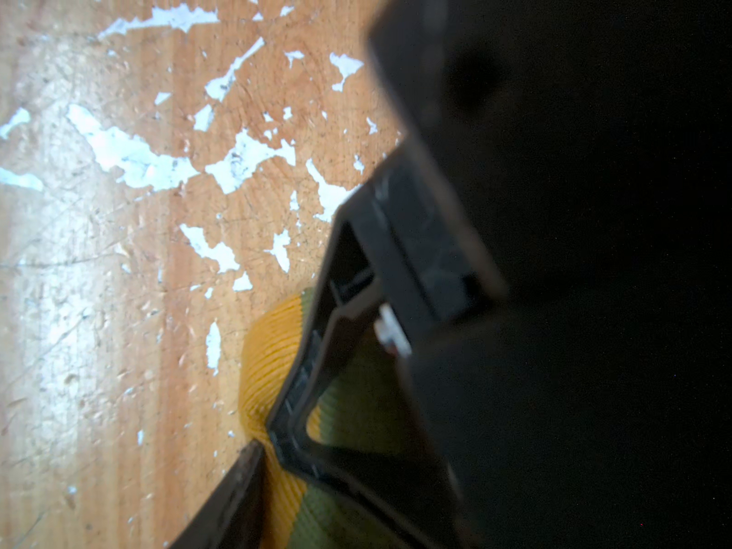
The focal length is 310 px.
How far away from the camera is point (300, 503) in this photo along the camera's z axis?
0.272 feet

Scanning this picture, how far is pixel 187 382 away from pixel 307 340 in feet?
0.210

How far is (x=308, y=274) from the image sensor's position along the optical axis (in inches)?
4.71

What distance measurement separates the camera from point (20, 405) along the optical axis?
0.090m

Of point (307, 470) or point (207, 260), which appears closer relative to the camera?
point (307, 470)

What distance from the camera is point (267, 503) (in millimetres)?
85

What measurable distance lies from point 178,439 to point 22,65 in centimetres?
12.0

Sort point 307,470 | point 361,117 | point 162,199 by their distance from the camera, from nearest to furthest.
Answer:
1. point 307,470
2. point 162,199
3. point 361,117

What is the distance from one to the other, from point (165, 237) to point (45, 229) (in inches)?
1.29

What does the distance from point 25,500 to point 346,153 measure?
152 mm

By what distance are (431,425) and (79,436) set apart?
0.396 ft

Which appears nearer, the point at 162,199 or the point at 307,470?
the point at 307,470

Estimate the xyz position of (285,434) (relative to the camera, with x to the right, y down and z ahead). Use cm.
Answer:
(-2.3, 4.2, 8.6)

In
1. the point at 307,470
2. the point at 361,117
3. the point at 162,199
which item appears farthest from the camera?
the point at 361,117

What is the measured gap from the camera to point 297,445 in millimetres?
82

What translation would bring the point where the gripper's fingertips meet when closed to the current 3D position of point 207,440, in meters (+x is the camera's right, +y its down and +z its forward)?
(-0.052, 0.009, 0.015)

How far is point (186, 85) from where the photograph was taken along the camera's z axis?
0.328ft

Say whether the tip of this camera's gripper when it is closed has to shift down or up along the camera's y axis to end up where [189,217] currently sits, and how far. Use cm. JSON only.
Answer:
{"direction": "up", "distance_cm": 6.6}

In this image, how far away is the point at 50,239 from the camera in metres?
0.090

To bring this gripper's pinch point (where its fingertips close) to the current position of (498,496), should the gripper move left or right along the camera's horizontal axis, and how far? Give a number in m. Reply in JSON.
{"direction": "right", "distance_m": 0.020}

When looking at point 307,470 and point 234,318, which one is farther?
point 234,318

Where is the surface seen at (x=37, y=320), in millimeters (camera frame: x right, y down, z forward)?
(-102, 13, 90)

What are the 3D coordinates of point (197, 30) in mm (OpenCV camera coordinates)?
(-58, -79, 100)

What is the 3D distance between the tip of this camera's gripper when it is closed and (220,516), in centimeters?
4.2

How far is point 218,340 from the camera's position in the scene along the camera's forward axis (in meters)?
0.109

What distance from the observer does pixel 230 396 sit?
0.112m

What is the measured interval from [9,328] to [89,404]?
3.1 cm
